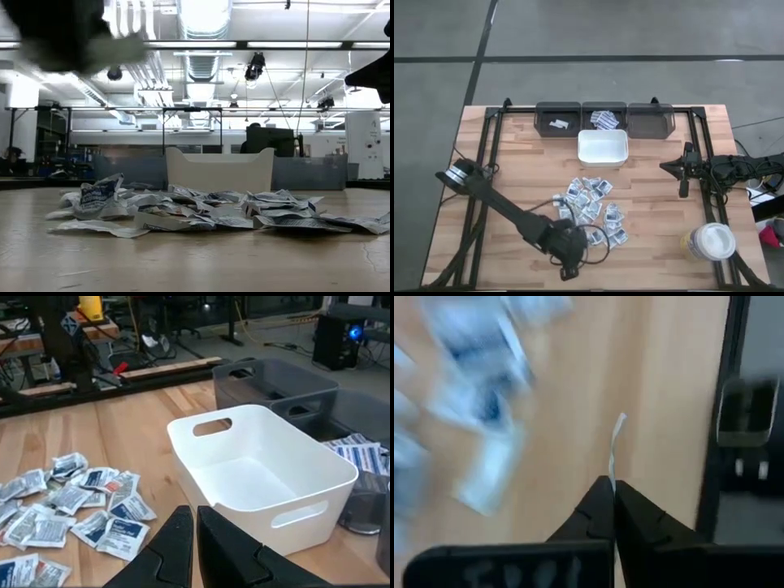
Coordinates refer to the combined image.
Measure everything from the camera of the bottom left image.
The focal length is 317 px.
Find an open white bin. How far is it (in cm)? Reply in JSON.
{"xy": [259, 476], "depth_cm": 42.1}
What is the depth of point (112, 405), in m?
0.697
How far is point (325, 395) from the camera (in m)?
0.449
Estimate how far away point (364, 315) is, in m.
2.911
